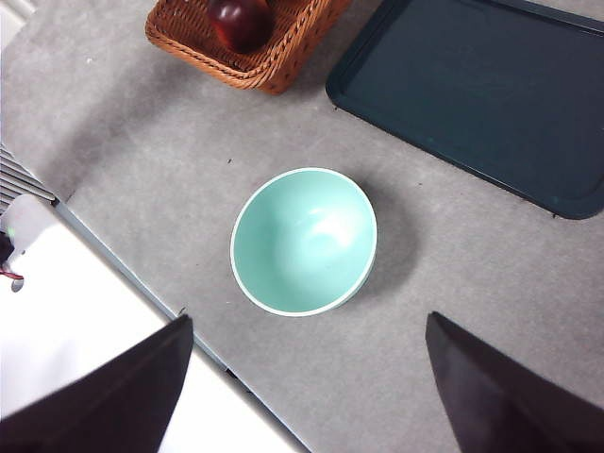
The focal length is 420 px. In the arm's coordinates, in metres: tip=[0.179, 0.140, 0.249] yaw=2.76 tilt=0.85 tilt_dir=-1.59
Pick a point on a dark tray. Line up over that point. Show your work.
Dark tray: at (481, 90)
Going straight down, the gripper lands at: (420, 379)
Offset right in the picture ≈ 0.076 m
Offset up in the picture ≈ 0.235 m
Picture right, in the arm's axes = (cos(yaw), sin(yaw)) = (cos(2.76), sin(2.76)) = (-0.928, 0.372)
Picture up, in the arm's axes = (-sin(yaw), cos(yaw)) = (-0.372, -0.928)
Move = offset right · picture right + offset up · picture up = 0.076 · (-0.928, 0.372) + 0.235 · (-0.372, -0.928) = (-0.158, -0.190) m
Target = tip + move = (0.179, 0.140) + (-0.158, -0.190) = (0.021, -0.050) m
Distance to move = √((-0.158)² + (-0.190)²) = 0.247 m
Already lined up (within 0.02 m)? 0.247 ≥ 0.02, so no
